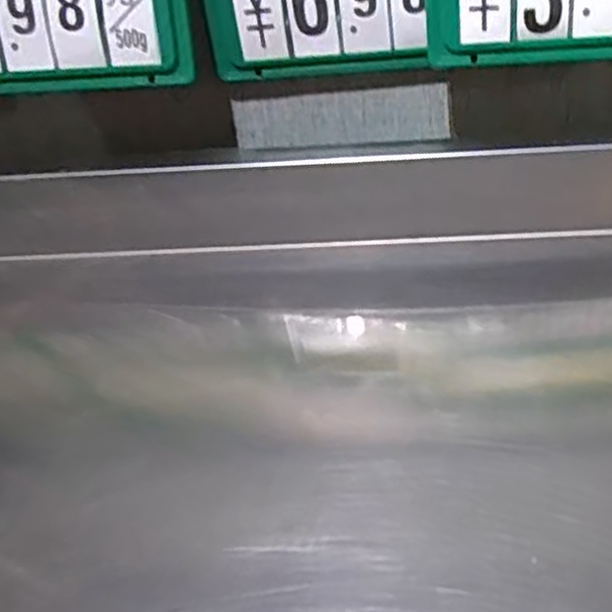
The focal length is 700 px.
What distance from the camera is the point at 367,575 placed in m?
0.966

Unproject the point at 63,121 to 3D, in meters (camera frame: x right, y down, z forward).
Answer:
(-0.174, -0.134, 0.562)

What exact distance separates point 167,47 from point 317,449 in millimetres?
573

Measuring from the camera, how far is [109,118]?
22.42 inches

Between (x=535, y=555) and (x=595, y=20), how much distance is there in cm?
78.4

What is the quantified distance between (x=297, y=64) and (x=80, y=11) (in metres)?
0.140

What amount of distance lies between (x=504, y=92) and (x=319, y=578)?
2.357ft

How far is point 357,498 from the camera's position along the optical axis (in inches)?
37.86

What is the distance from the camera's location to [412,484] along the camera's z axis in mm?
981

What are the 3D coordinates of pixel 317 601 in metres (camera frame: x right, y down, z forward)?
(0.020, 0.413, 0.953)

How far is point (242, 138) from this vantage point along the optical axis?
545 millimetres

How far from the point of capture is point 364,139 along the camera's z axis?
20.91 inches

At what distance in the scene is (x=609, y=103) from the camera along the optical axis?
488mm

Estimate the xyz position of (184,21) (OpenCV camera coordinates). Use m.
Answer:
(-0.074, -0.184, 0.486)

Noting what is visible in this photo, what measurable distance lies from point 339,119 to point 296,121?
32 millimetres

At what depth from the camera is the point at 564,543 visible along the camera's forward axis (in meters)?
0.944

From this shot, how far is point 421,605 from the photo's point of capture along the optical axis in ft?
3.183
